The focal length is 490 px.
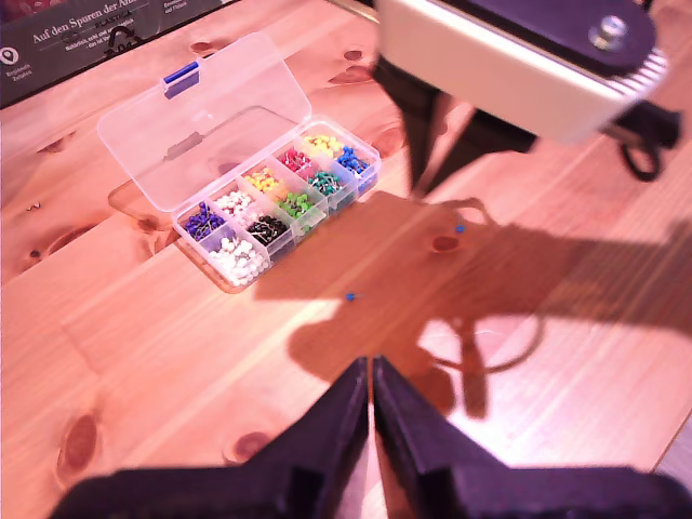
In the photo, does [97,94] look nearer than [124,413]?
No

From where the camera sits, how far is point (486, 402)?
24.7cm

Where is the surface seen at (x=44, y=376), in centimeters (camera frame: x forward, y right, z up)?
(26.0, -16.4, -5.9)

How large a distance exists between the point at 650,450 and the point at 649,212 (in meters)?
0.150

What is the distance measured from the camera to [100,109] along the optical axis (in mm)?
378

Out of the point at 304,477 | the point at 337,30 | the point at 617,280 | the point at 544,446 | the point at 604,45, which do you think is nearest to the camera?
the point at 304,477

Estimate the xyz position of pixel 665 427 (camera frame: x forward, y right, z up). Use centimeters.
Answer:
(23.7, 15.1, -7.8)

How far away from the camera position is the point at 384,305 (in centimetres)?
27.8

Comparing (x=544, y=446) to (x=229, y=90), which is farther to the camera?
(x=229, y=90)

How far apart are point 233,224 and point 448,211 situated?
135mm

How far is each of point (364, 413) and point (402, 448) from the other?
0.029 meters

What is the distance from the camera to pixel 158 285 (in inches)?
11.39

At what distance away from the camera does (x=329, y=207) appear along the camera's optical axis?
0.306 meters

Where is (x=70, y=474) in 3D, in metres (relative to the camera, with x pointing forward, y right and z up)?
(0.233, -0.134, -0.099)

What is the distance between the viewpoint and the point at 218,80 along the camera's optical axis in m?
0.334

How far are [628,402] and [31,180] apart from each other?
0.392 meters

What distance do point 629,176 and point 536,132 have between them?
9.22 inches

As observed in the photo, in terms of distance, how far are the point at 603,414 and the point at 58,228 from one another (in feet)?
1.098

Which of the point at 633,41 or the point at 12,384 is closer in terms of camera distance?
the point at 633,41

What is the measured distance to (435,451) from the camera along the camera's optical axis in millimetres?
83

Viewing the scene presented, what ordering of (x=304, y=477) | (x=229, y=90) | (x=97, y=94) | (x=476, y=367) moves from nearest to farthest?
(x=304, y=477) < (x=476, y=367) < (x=229, y=90) < (x=97, y=94)

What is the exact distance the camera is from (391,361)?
0.260 m

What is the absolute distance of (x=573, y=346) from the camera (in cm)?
26.1
